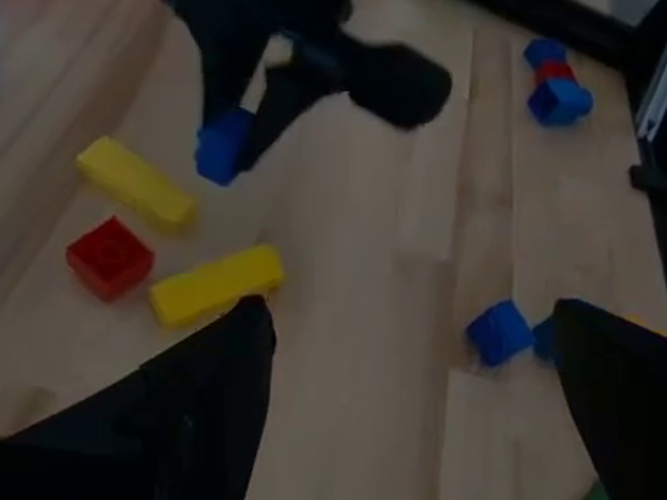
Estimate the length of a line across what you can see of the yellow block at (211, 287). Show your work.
Actual span ≈ 7.5 cm
Edge pixels: (154, 309), (279, 262)
Apparent span = √((279 - 154)² + (309 - 262)²) = 134 px
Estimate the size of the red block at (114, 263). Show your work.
Actual span ≈ 3.7 cm
Edge pixels: (87, 236), (136, 285)
Apparent span = √((136 - 87)² + (285 - 236)²) = 69 px
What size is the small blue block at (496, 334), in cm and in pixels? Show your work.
Actual span ≈ 3.5 cm
Edge pixels: (476, 348), (522, 319)
Apparent span = √((522 - 476)² + (348 - 319)²) = 54 px
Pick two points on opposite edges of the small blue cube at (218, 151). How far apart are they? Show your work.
Actual span ≈ 3.9 cm
Edge pixels: (210, 179), (230, 111)
Apparent span = √((230 - 210)² + (179 - 111)²) = 71 px
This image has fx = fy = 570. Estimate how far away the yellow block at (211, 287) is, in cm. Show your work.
Depth = focal length · actual span / apparent span = 570 · 7.5 / 134 = 31.9 cm
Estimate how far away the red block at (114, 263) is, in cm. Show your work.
Depth = focal length · actual span / apparent span = 570 · 3.7 / 69 = 30.6 cm
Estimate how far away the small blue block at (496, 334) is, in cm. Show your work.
Depth = focal length · actual span / apparent span = 570 · 3.5 / 54 = 36.9 cm
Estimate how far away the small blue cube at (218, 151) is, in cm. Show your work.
Depth = focal length · actual span / apparent span = 570 · 3.9 / 71 = 31.3 cm
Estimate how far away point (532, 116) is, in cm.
54.9
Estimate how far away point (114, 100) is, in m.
0.39
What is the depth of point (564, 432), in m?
0.37
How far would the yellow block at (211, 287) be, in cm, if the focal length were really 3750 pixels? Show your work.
Depth = focal length · actual span / apparent span = 3750 · 7.5 / 134 = 209.9 cm
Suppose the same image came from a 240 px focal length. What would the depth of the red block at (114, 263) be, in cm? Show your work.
Depth = focal length · actual span / apparent span = 240 · 3.7 / 69 = 12.9 cm
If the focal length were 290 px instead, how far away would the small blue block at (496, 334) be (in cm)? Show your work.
Depth = focal length · actual span / apparent span = 290 · 3.5 / 54 = 18.8 cm
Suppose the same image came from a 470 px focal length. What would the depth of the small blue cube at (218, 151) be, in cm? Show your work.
Depth = focal length · actual span / apparent span = 470 · 3.9 / 71 = 25.8 cm
